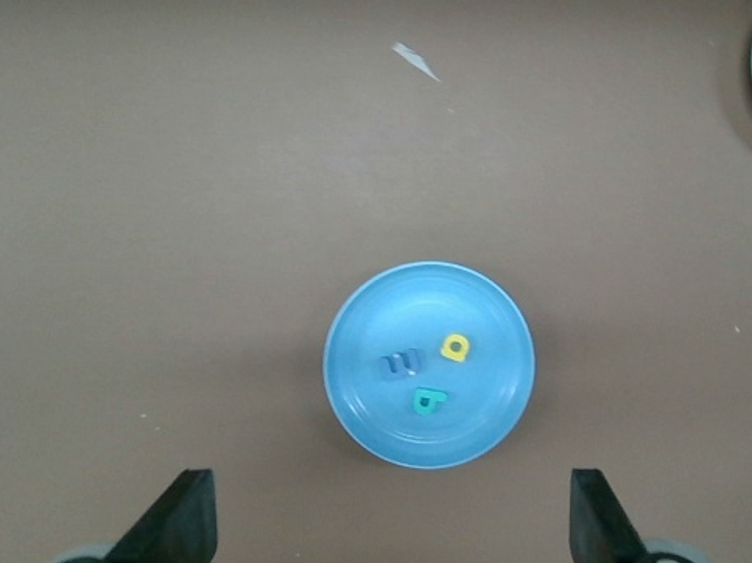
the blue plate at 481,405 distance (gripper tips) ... 0.437 metres
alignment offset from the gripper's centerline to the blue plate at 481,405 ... right 0.057 metres and down 0.121 metres
